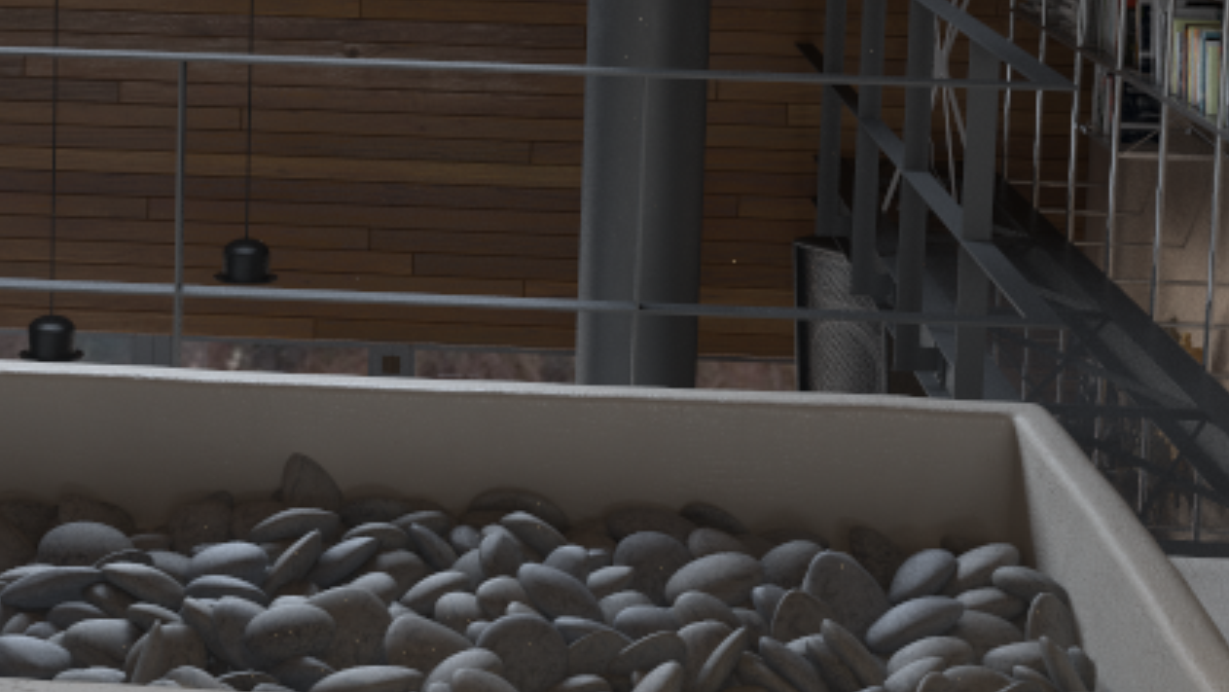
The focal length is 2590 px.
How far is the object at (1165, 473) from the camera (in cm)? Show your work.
Edges: (1151, 419), (1149, 528)
Real span ≈ 31.0 cm
Span in the image = sqrt((1151 - 1149)^2 + (528 - 419)^2) = 109 px
Depth = focal length * real span / span in the image = 2590 * 31.0 / 109 = 736.6 cm
